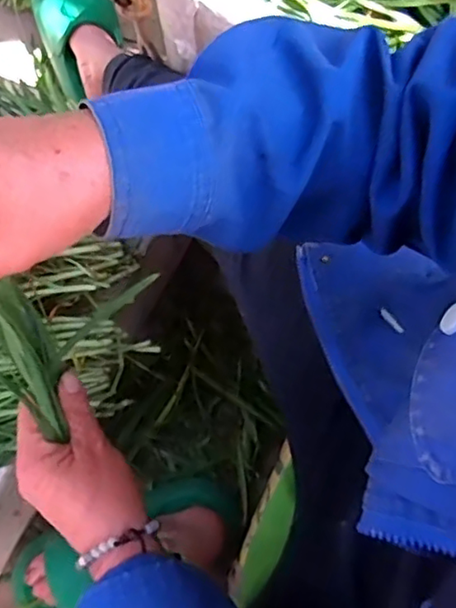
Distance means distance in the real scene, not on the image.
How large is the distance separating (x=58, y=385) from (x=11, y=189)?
8.21 inches

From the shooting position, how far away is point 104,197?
25.0 centimetres

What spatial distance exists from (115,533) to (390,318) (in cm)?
24.8

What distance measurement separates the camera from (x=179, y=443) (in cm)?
73.7

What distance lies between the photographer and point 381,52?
296 millimetres

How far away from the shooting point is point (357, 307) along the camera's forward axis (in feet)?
1.57

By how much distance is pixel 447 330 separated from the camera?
26.5cm

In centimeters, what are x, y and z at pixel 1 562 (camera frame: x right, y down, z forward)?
(-26.5, 29.3, 69.6)

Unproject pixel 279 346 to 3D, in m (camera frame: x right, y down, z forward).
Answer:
(0.040, 0.033, 0.525)

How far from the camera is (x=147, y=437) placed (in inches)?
28.33

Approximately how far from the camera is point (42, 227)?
0.24m

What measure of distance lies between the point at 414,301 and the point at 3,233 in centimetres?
32.4

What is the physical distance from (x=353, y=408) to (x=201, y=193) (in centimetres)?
23.1

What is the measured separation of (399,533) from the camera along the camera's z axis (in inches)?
11.56

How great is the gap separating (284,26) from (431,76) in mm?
77

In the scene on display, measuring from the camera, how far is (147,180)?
0.26 m

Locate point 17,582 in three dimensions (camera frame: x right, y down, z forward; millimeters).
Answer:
(-233, 299, 662)
